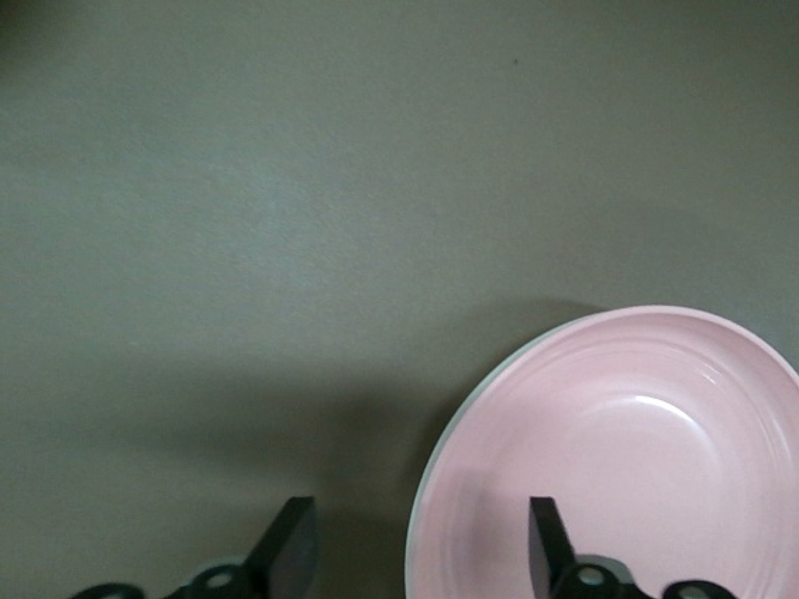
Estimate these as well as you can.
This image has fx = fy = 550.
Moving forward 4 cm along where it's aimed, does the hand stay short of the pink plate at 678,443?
yes
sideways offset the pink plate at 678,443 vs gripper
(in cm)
right: 11.0 cm
